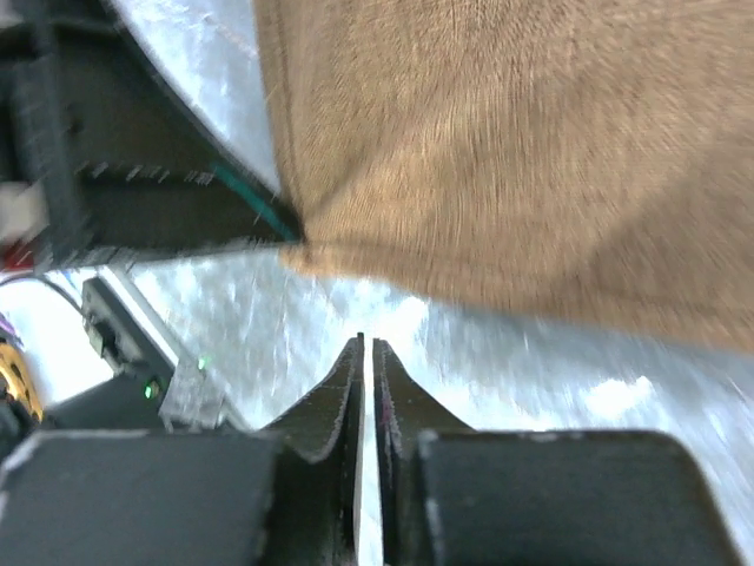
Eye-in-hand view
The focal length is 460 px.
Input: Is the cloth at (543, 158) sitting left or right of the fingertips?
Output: Right
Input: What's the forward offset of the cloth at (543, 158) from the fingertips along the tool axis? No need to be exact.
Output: About 2 cm
